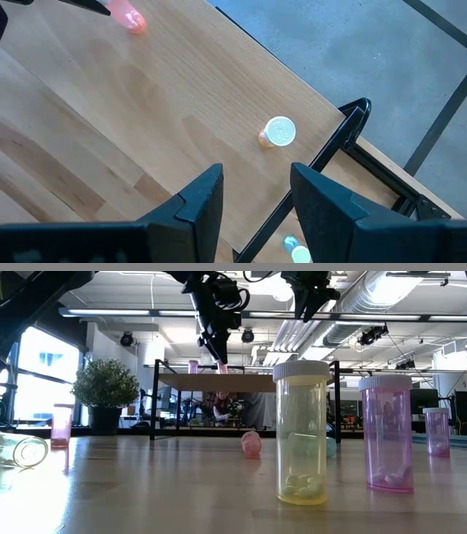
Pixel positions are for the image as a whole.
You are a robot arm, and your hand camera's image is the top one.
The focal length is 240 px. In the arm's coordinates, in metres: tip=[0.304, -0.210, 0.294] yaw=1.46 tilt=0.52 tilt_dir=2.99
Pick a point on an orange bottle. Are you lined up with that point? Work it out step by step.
Orange bottle: pixel (278, 135)
Going straight down, the gripper lands at: (244, 172)
Gap right in the image: about 0.026 m
Gap up in the image: about 0.032 m
Image right, in the arm's axes = (cos(yaw), sin(yaw)) = (cos(1.46), sin(1.46)) = (0.111, 0.994)
Image up, in the arm's axes = (-sin(yaw), cos(yaw)) = (-0.994, 0.111)
Move = gap right * image right + gap up * image up = 0.026 * (0.111, 0.994) + 0.032 * (-0.994, 0.111) = (-0.029, 0.029) m
New position = tip + move = (0.304, -0.210) + (-0.029, 0.029) = (0.275, -0.181) m
Length of the move = sqrt((-0.029)^2 + 0.029^2) = 0.041 m
Lined up (within 0.02 m)? 0.041 >= 0.02, so no
